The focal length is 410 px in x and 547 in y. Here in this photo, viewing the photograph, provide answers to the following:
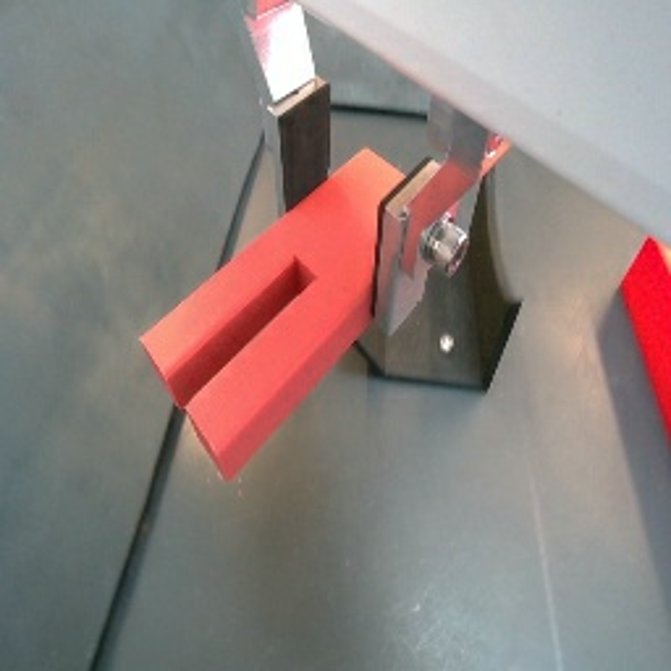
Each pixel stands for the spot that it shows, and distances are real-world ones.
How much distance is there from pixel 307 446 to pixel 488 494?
0.122 metres

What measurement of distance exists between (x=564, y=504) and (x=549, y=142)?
0.831ft

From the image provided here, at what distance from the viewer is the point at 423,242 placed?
12.0cm

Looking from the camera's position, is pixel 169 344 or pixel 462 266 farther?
pixel 462 266

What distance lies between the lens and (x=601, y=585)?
9.40 inches

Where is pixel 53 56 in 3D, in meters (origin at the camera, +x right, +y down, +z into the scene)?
(-0.204, -0.156, 0.302)

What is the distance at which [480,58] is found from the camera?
0.066 meters

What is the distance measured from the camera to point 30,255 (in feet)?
0.819

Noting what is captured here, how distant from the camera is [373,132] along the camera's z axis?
1.555ft

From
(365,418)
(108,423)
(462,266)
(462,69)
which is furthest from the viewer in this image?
(462,266)

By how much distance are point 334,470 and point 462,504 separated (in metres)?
0.085

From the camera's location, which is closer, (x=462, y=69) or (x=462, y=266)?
(x=462, y=69)

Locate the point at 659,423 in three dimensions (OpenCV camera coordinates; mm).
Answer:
(237, 47, 289)

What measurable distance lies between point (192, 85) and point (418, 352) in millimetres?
296

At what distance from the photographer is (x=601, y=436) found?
0.935 ft

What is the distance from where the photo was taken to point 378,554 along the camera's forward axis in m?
0.249

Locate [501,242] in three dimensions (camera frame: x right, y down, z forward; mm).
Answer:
(164, -66, 383)

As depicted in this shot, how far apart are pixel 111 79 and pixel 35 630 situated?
0.300m

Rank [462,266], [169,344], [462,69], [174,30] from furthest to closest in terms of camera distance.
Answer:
[174,30] → [462,266] → [169,344] → [462,69]

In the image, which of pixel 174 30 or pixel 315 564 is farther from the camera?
pixel 174 30

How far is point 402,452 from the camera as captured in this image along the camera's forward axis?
0.922 feet

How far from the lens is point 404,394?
304 millimetres

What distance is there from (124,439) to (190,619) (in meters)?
0.092
